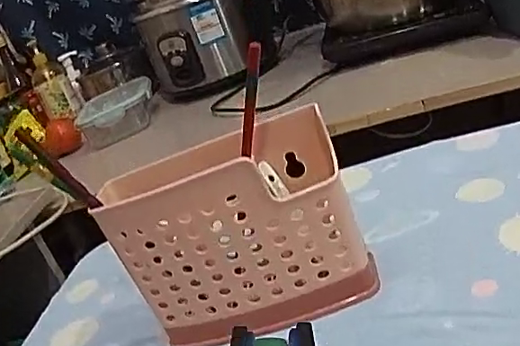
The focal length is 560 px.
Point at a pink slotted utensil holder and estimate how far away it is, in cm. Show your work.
Location: (217, 254)
Edge pixels: (134, 280), (348, 194)
Apparent size = sqrt((348 - 134)**2 + (280 - 194)**2) = 231 px
True size ~ 17.9 cm
Distance = focal length * true size / apparent size = 560 * 17.9 / 231 = 43.4 cm
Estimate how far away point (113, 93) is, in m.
1.058
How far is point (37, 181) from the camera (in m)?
0.974
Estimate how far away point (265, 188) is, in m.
0.383
